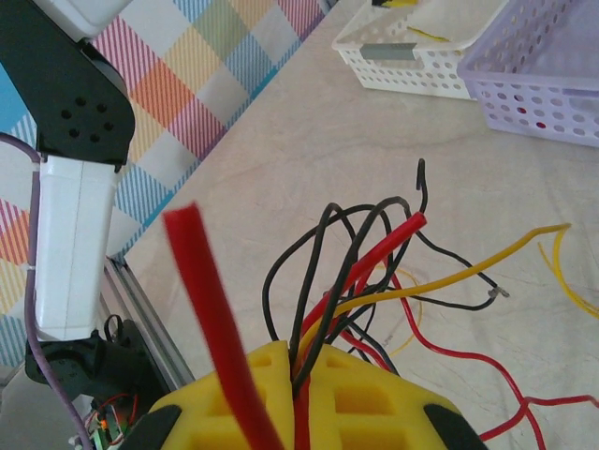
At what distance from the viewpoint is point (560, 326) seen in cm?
25.4

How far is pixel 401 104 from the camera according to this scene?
0.472 m

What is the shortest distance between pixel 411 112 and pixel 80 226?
1.257ft

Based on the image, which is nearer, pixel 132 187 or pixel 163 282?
pixel 163 282

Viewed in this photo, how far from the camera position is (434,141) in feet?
1.338

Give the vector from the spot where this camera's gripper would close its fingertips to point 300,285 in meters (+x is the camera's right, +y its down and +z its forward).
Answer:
(0.005, 0.030, 0.312)

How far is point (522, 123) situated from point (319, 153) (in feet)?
0.823

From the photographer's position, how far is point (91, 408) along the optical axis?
0.482 metres

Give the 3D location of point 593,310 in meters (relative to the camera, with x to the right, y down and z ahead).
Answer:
(0.203, 0.057, 0.248)

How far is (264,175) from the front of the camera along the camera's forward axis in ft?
1.844

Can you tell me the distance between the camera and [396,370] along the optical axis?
297mm

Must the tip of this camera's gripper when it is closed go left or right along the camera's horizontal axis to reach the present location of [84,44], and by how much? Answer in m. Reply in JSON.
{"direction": "left", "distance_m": 0.146}

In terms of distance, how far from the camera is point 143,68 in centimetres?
64.4

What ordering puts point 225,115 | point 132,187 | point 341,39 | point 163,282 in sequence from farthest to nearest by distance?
point 225,115 > point 132,187 > point 163,282 > point 341,39

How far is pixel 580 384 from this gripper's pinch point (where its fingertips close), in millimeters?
237

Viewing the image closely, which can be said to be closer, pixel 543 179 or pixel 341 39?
pixel 543 179

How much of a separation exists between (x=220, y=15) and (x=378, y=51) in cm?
41.6

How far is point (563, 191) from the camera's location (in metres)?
0.300

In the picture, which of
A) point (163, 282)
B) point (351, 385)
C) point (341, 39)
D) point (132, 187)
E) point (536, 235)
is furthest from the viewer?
point (132, 187)

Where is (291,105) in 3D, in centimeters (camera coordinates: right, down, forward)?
(-0.6, -20.7, 63.1)

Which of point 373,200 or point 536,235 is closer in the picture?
point 536,235

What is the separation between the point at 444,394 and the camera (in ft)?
0.889

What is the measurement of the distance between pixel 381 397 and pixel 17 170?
700 mm

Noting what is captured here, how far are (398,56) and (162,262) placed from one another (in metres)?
0.450

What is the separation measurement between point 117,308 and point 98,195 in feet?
1.133

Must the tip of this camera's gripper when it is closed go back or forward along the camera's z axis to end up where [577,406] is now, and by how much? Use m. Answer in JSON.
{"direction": "forward", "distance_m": 0.135}

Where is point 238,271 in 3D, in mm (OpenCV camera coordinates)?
(-73, 58, 475)
